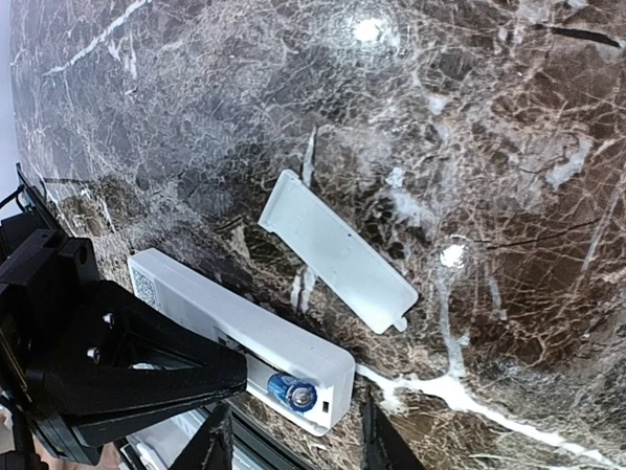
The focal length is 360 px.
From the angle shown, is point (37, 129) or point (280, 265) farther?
point (37, 129)

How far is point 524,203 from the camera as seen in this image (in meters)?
0.081

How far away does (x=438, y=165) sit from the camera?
0.092 meters

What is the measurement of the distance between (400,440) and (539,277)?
5.6 centimetres

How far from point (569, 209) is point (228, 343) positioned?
134mm

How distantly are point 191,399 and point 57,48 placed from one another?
31.3cm

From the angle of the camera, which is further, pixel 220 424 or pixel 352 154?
pixel 352 154

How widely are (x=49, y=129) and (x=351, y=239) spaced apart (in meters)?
0.356

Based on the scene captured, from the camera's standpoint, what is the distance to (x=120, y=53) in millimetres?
168

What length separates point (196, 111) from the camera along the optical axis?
0.471ft

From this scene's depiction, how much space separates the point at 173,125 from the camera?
0.156m

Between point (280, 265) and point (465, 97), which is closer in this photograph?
point (465, 97)

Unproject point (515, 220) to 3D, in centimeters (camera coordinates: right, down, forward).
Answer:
(5.3, -0.4, 8.4)

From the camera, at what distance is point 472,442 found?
0.111 m

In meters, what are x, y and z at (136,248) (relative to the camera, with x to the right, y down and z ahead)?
(-0.120, 0.009, 0.225)

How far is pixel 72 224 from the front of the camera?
320mm

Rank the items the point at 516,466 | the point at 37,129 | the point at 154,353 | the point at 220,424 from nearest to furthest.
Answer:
1. the point at 220,424
2. the point at 516,466
3. the point at 154,353
4. the point at 37,129

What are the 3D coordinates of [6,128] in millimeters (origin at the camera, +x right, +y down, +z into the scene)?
(-534, -190, 447)

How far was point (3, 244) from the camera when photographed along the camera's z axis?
1.167ft

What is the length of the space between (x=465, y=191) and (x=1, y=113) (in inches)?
27.30

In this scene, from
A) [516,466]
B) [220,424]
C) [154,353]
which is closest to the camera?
[220,424]

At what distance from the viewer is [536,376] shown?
0.296ft

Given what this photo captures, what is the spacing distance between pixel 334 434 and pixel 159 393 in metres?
0.090
